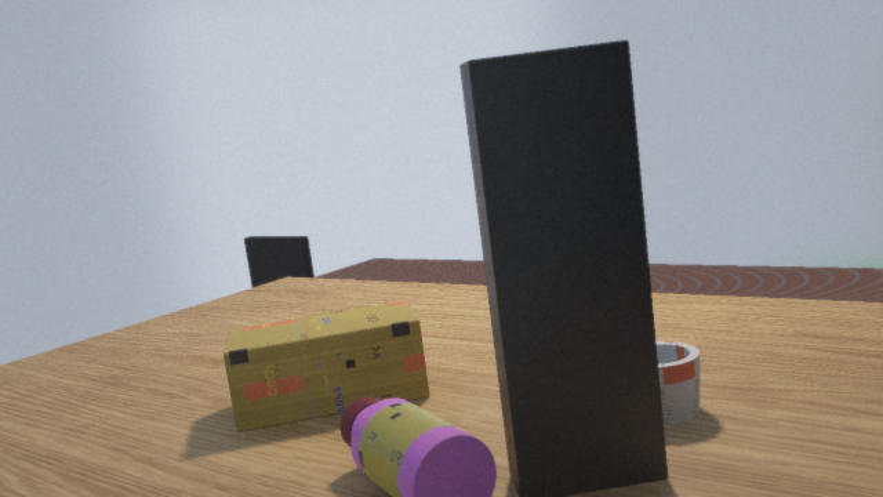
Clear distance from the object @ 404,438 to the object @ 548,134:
11 mm
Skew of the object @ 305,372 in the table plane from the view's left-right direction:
10 deg
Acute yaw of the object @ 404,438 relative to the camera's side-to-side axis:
61 deg
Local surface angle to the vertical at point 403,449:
45 deg
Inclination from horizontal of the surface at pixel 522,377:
90 deg
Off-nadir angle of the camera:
80 deg
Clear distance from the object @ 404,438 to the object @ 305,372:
79 mm
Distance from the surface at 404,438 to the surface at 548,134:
152 mm
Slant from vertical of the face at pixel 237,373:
0 deg
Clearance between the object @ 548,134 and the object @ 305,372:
139 mm
